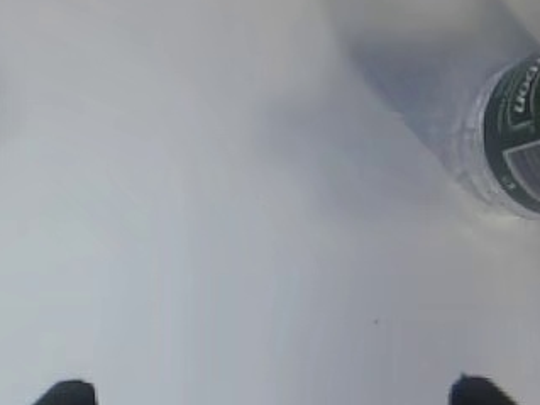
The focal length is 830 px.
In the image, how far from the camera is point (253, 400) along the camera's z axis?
0.30m

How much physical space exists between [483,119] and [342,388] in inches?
4.36

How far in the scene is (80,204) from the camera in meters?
0.30

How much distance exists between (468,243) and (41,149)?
16.4cm

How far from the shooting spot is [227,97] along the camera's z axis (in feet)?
1.02

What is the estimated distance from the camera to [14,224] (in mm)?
295

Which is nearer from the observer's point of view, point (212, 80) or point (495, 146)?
point (495, 146)

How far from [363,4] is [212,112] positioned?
7.2cm

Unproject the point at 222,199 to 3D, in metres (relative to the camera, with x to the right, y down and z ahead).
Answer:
(-0.018, -0.001, 0.308)

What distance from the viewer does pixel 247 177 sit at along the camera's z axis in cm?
31.0

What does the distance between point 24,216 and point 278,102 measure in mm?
102

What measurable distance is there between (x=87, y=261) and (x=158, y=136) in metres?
0.05

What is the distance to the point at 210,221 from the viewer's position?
0.31m

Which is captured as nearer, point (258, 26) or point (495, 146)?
point (495, 146)

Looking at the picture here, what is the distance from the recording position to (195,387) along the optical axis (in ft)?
0.99

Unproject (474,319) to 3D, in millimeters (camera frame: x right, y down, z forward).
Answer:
(78, 45, 320)

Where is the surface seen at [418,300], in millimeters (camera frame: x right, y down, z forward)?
(57, 37, 317)

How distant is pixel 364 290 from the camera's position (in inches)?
12.35

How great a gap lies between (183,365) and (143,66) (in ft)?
0.36

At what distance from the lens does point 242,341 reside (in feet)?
1.00

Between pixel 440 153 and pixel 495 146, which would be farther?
pixel 440 153
